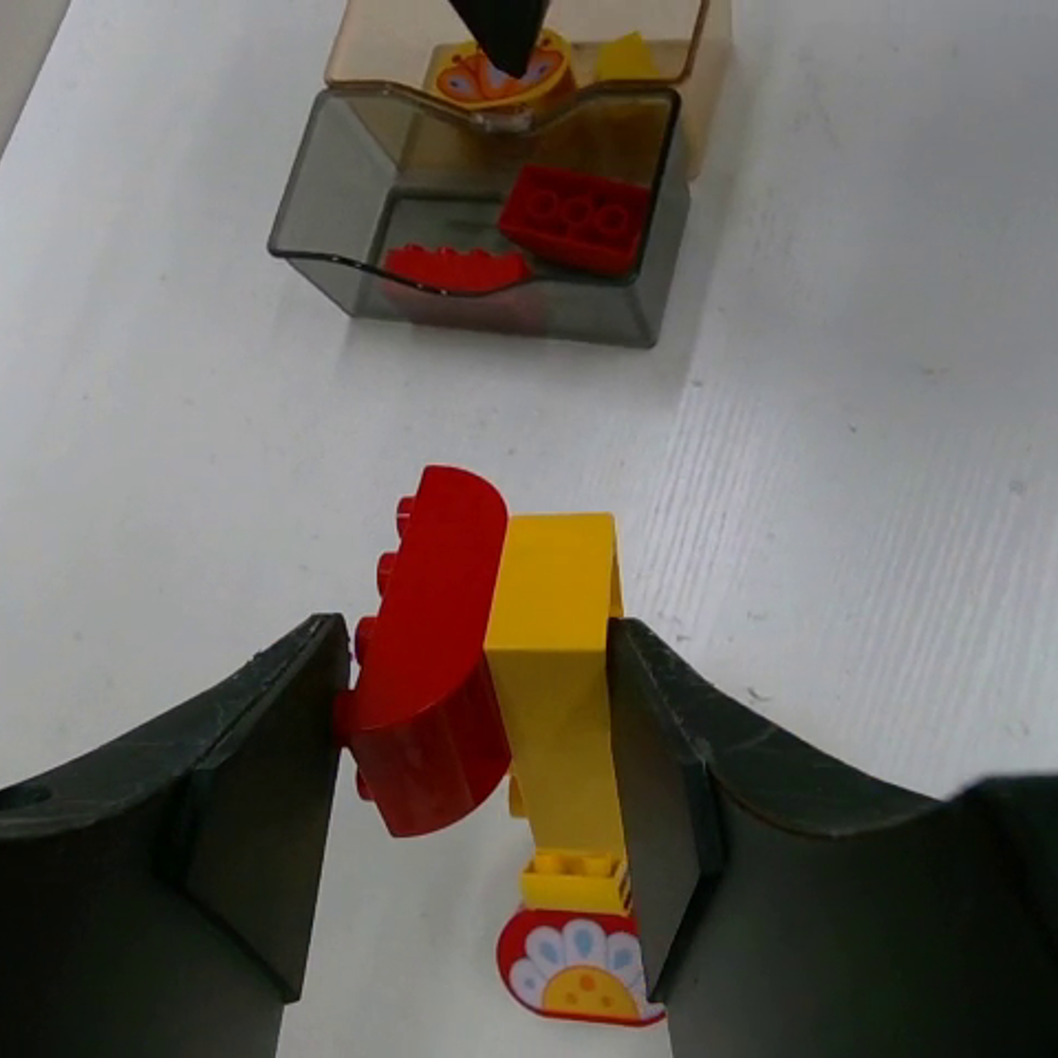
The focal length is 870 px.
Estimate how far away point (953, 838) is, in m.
0.039
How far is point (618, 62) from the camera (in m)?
0.346
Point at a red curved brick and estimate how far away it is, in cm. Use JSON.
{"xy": [437, 664], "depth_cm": 13.3}
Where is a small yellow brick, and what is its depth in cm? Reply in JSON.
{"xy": [578, 884], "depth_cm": 26.8}
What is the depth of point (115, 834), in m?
0.063
